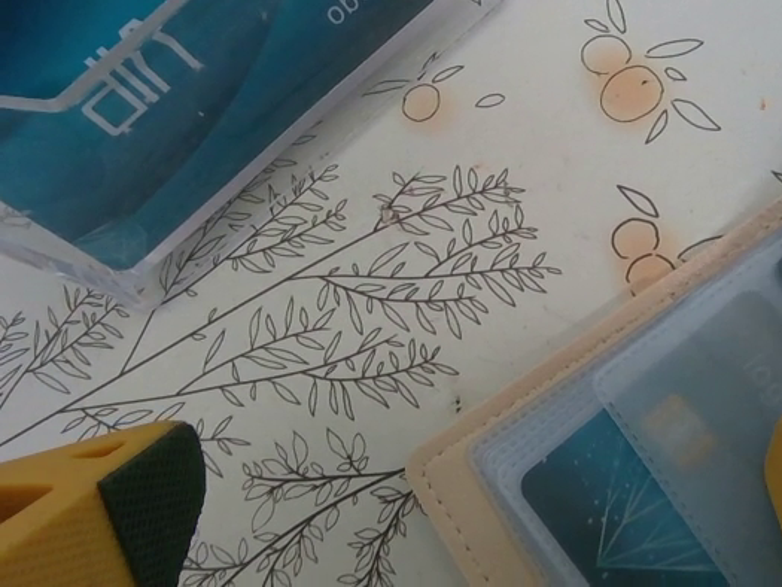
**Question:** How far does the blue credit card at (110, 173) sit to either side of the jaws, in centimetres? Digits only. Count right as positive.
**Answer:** -6.8

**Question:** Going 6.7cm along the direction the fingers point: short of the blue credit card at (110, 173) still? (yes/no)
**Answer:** no

